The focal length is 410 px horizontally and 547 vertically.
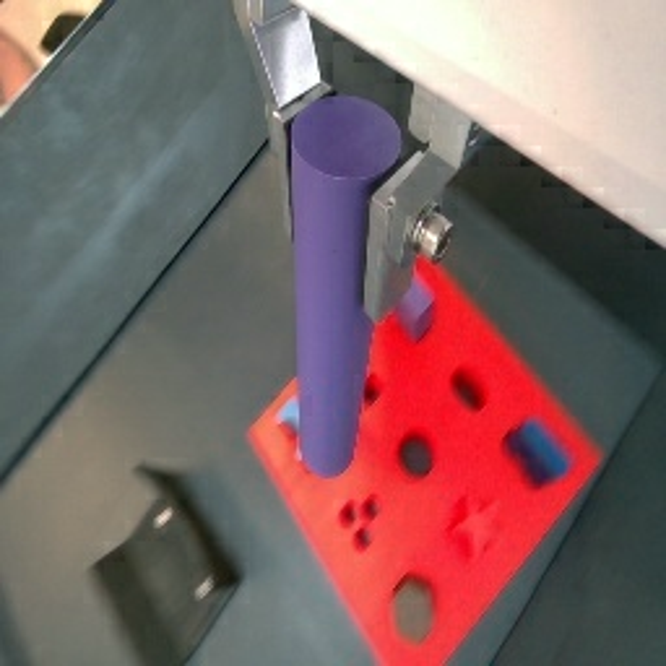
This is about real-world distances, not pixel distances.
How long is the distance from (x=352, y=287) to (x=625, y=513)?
356mm

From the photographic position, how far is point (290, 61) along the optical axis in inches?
5.02

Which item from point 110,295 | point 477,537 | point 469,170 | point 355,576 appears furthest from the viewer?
point 110,295

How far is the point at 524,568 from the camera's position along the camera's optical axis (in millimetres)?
380

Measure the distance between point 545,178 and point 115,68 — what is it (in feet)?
1.626

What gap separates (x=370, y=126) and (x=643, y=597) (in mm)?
359

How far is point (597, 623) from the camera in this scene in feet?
1.062

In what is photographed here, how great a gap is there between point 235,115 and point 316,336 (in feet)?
1.500

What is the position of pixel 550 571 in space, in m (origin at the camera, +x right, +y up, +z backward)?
(0.207, -0.165, -0.371)

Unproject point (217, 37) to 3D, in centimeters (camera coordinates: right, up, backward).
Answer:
(-14.0, 28.7, -52.0)

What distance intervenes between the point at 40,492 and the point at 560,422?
57.9 cm

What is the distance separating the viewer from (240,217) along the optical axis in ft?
1.777

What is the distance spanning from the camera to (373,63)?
0.493m

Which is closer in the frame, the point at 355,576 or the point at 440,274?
the point at 355,576

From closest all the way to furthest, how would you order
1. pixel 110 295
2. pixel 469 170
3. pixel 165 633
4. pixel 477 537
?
pixel 477 537, pixel 165 633, pixel 469 170, pixel 110 295

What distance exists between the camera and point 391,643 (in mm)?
340

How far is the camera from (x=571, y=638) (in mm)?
329

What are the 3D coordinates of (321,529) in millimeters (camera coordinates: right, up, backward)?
(-4, -136, -374)

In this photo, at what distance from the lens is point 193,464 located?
18.31 inches

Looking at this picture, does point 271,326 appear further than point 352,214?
Yes

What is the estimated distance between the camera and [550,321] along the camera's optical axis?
43.5cm

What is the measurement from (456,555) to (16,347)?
0.523 meters

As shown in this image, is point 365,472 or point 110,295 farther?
point 110,295
